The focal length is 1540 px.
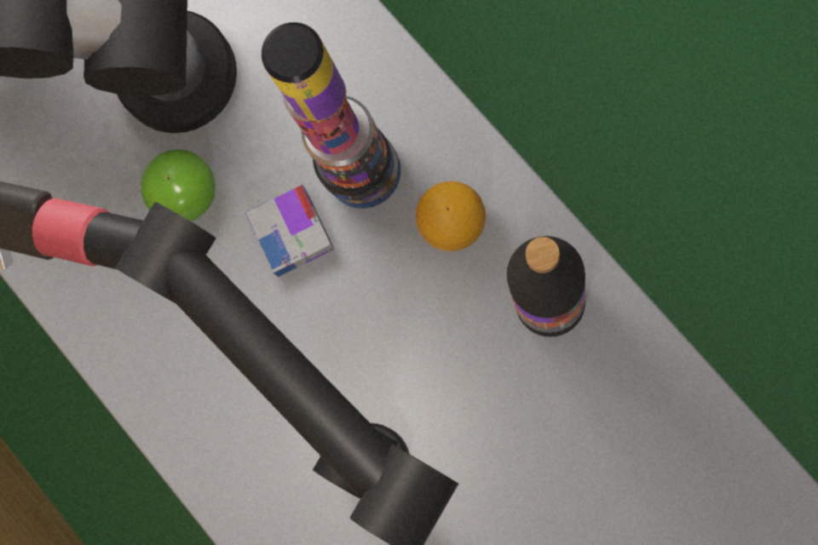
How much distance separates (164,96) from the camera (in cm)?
170.8

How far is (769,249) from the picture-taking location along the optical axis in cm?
253.0

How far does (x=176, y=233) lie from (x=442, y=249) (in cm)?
43.2

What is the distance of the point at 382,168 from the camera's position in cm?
163.7

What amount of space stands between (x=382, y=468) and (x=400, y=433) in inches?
18.39

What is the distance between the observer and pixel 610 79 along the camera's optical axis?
8.557 ft

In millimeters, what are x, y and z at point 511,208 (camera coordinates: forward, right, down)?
(1696, 113, -71)

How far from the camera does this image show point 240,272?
5.640 feet

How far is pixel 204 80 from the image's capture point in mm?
1724

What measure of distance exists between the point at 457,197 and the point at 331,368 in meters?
0.237

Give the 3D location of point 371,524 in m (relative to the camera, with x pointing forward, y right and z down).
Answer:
(1.185, -0.029, 0.194)

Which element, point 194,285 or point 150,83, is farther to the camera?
point 150,83

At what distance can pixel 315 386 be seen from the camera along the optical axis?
1239 millimetres

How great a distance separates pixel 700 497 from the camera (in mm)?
1622

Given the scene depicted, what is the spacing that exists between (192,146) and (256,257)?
0.495ft

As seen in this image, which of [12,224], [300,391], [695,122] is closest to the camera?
[300,391]

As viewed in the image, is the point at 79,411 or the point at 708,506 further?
the point at 79,411
